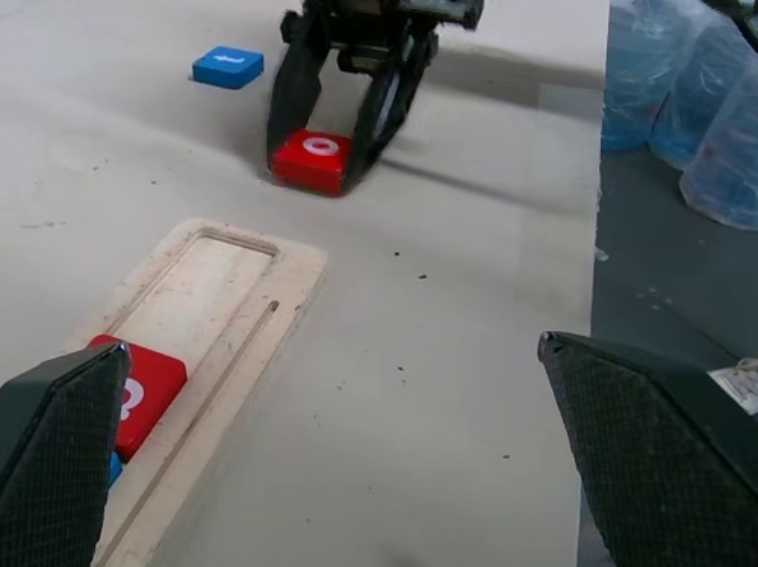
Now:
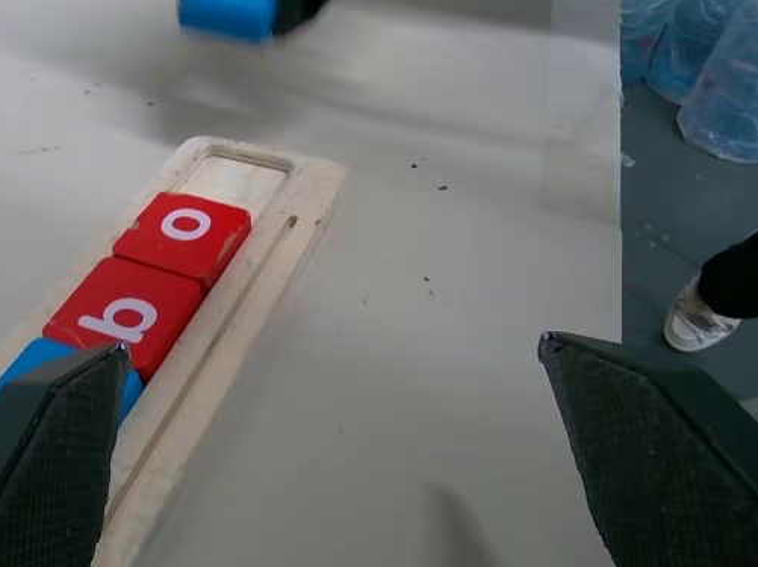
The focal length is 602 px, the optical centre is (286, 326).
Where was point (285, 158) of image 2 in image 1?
[271, 242]
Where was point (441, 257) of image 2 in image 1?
[414, 346]
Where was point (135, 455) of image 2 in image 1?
[110, 536]
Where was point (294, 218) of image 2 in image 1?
[275, 303]
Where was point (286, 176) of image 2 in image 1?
[272, 259]
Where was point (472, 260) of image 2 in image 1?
[444, 351]
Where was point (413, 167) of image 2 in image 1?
[396, 254]
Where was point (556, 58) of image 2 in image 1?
[539, 148]
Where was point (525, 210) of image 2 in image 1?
[499, 302]
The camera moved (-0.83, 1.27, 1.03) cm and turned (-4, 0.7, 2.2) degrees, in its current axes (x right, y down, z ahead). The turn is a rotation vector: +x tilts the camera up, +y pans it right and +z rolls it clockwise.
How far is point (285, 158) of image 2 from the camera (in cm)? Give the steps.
Match in image 1: (271, 242)
Lens distortion: small
Corrected for the turn = (271, 242) rotated by (4, -0.7, -2.2) degrees = (259, 199)
Disparity in y = 199 - 158 = 41 px
Pixels from centre = 199 - 326 = -127 px
Depth = (focal length * move down - pixels from centre * move ahead) / disparity = (602 * 1.27 - (-127) * 1.03) / 41 = (764.54 - (-130.81)) / 41 = 895.35 / 41 = 21.8 cm
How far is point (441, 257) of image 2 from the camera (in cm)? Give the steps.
Match in image 1: (414, 346)
Lens distortion: small
Corrected for the turn = (414, 346) rotated by (4, -0.7, -2.2) degrees = (406, 299)
Disparity in y = 299 - 257 = 42 px
Pixels from centre = 299 - 326 = -27 px
Depth = (focal length * move down - pixels from centre * move ahead) / disparity = (602 * 1.27 - (-27) * 1.03) / 42 = (764.54 - (-27.81)) / 42 = 792.35 / 42 = 18.9 cm
